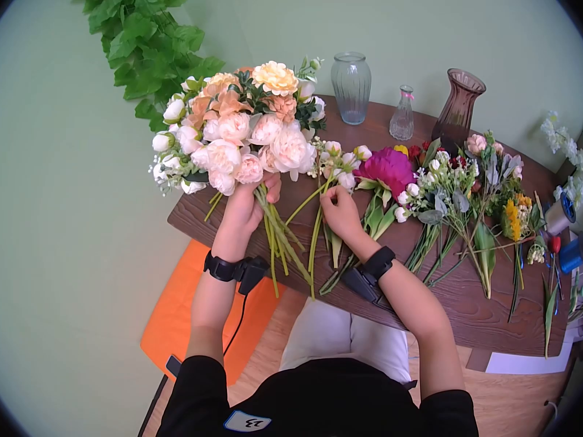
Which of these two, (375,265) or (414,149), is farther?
(414,149)

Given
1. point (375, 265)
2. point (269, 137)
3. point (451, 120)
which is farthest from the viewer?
point (451, 120)

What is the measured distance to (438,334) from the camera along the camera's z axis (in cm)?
24.1

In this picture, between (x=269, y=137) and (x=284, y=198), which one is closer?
(x=269, y=137)

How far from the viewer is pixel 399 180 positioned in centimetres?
38.8

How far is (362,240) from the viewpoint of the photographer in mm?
349

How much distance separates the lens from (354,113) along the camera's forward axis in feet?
1.747

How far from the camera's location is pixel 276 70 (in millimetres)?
169

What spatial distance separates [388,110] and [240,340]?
103.3 centimetres

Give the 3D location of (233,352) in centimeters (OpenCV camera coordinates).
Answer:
(-24.3, 57.7, 81.4)

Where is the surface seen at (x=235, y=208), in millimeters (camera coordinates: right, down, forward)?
(-71, -13, 280)

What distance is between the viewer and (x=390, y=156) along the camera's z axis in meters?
0.392

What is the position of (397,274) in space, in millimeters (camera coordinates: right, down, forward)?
(165, 88, 313)

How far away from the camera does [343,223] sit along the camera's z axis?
1.196 ft

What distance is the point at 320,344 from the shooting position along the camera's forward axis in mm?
513

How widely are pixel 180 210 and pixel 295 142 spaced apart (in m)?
0.473

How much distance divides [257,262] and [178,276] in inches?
26.40

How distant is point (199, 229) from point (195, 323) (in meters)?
0.264

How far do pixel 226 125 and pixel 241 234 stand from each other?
0.516 feet

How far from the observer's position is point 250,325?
880 millimetres

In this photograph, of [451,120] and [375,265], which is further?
[451,120]

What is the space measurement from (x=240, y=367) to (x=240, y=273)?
3.001ft

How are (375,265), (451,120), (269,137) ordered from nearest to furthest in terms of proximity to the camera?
(269,137)
(375,265)
(451,120)
